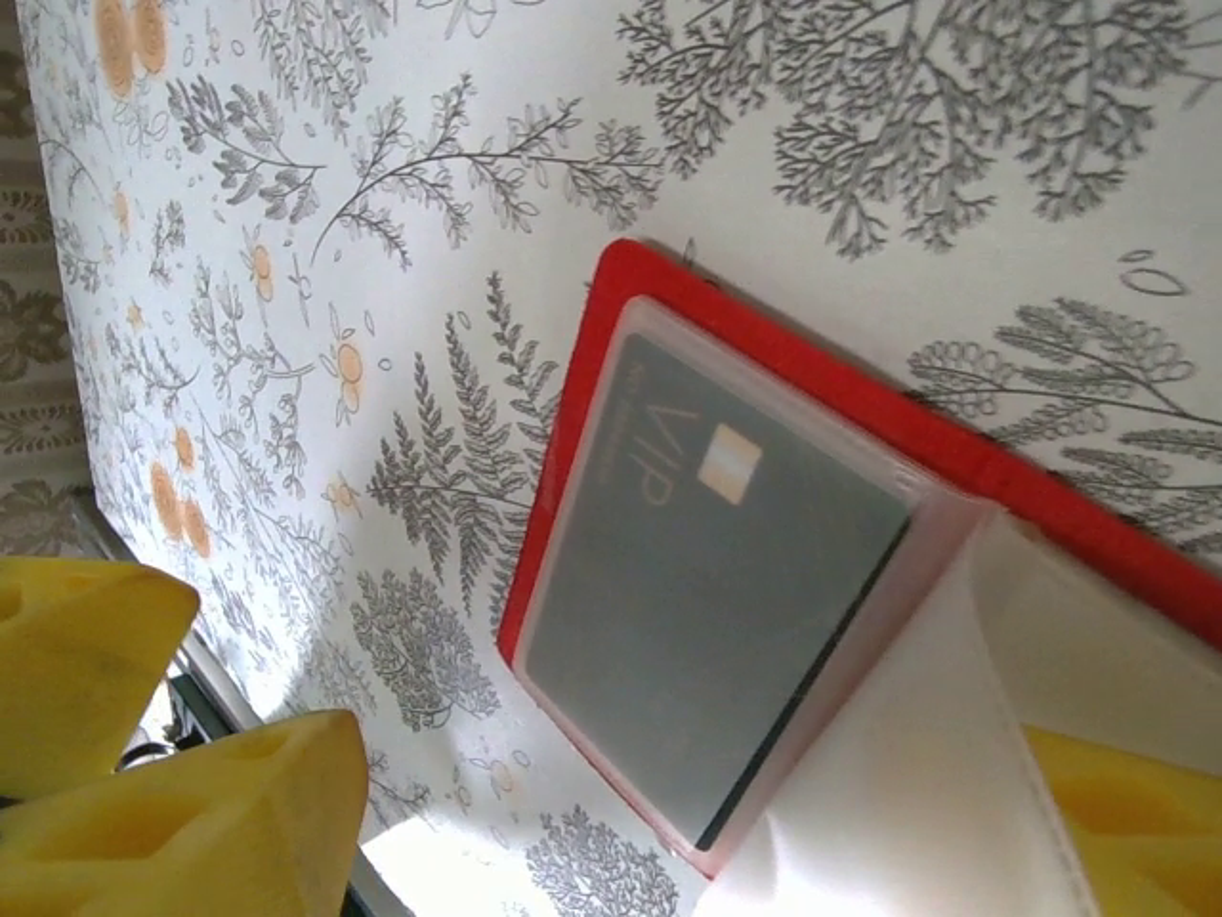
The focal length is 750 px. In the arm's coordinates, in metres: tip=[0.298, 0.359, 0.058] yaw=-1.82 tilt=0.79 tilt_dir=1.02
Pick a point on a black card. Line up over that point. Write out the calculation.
Black card: pixel (722, 549)
Going straight down, the gripper lands at: (778, 644)
Error right in the picture ~ -0.011 m
Error up in the picture ~ 0.014 m
Picture right, in the arm's axes = (cos(yaw), sin(yaw)) = (cos(-1.82), sin(-1.82)) = (-0.247, -0.969)
Picture up, in the arm's axes = (-sin(yaw), cos(yaw)) = (0.969, -0.247)
Move = error right * picture right + error up * picture up = -0.011 * (-0.247, -0.969) + 0.014 * (0.969, -0.247) = (0.016, 0.007) m
Target = tip + move = (0.298, 0.359) + (0.016, 0.007) = (0.314, 0.366) m
Length of the move = sqrt(0.016**2 + 0.007**2) = 0.017 m
Already lined up (within 0.02 m)? 0.017 < 0.02, so yes
